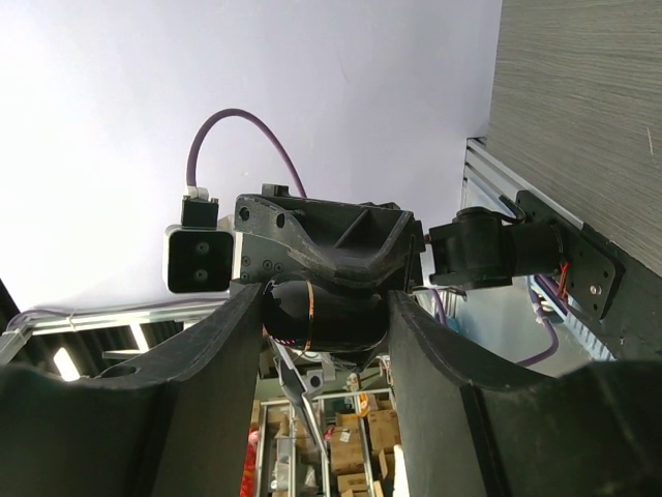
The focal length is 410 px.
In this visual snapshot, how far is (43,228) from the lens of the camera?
72.4 cm

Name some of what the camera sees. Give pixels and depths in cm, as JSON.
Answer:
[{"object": "case", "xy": [310, 316], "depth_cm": 13.0}]

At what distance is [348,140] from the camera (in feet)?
2.298

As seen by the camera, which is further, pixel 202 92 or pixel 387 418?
pixel 387 418

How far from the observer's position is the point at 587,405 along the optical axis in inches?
1.44

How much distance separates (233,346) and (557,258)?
1.460 ft

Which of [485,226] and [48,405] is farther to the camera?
[485,226]

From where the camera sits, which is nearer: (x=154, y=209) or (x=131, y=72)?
(x=131, y=72)

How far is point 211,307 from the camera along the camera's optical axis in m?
0.811

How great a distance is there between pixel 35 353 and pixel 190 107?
6.959ft

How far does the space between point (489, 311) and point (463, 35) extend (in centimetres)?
45.6

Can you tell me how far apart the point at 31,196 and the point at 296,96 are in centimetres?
48.9

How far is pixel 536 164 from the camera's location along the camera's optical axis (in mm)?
508

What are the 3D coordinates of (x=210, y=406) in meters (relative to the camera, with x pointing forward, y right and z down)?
(0.078, -0.024, 0.031)

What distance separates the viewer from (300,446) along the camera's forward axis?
12.155 feet

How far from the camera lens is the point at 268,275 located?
0.241 m

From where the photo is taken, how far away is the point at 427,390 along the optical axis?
8.1cm

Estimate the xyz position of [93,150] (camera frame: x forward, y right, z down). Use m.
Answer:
(0.665, -0.396, -0.161)
